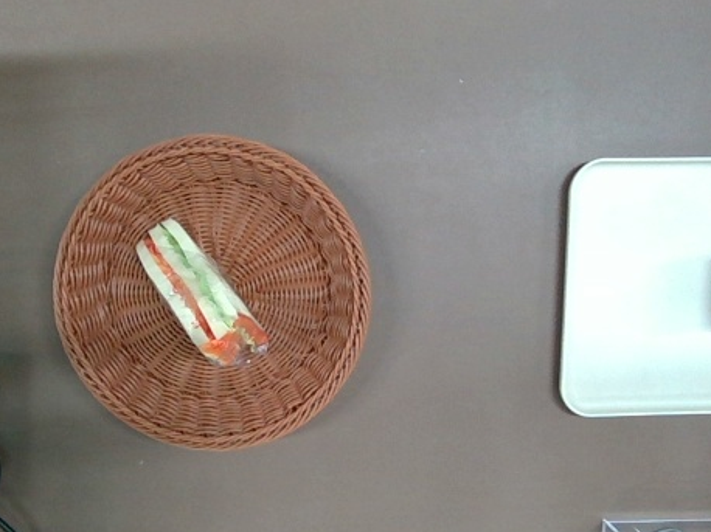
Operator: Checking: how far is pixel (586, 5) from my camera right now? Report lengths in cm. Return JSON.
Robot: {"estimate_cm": 62.6}
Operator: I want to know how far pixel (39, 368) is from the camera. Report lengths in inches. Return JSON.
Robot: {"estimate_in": 23.3}
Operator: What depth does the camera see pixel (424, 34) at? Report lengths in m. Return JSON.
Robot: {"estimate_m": 0.614}
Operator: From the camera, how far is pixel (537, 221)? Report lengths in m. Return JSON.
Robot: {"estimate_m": 0.632}
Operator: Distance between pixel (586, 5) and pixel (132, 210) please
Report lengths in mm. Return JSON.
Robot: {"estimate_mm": 486}
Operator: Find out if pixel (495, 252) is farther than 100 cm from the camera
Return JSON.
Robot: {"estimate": false}
